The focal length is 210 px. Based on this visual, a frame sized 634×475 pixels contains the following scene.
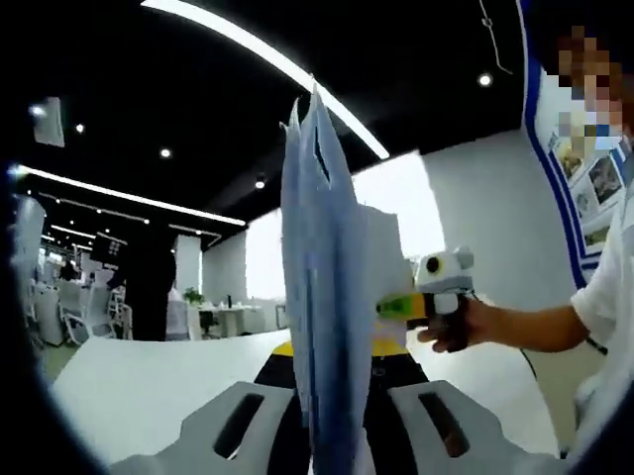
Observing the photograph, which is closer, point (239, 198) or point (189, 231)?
point (239, 198)

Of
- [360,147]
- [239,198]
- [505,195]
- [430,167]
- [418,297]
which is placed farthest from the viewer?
[239,198]

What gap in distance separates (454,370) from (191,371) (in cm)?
69.1

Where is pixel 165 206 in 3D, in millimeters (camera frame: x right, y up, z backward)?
(-3226, 603, -2936)

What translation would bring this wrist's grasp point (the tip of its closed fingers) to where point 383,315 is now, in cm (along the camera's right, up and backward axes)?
(4.9, -2.5, -6.6)

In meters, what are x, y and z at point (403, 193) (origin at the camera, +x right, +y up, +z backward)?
(0.905, 0.600, -2.660)

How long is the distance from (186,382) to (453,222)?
2.641 m

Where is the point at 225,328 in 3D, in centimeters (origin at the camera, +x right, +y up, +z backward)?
(-208.4, -169.0, -325.5)

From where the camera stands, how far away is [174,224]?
428.4cm

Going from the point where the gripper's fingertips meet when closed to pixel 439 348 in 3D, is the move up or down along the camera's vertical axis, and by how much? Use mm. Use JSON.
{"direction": "down", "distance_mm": 112}

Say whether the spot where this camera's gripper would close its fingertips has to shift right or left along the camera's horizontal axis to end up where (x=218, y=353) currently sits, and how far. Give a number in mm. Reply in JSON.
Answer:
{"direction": "left", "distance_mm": 439}

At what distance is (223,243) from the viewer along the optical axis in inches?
224.59

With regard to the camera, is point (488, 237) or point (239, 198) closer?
point (488, 237)

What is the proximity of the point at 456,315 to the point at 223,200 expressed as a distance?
176.19 inches

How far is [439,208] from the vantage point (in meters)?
2.338

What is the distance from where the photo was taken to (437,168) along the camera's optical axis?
94.79 inches

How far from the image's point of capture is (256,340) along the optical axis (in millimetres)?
866

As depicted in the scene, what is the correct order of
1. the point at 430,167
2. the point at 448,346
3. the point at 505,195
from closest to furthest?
the point at 448,346 → the point at 505,195 → the point at 430,167

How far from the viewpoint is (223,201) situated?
3893mm

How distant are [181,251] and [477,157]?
21.857 feet

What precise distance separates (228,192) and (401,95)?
3.409m

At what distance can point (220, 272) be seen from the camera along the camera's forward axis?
550.7cm

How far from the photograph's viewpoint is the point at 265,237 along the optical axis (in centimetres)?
433.5

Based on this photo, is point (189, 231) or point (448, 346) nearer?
point (448, 346)

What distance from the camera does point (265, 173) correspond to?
3224mm

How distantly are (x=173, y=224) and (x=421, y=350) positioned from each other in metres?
5.900

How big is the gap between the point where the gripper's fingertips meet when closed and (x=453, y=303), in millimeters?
162
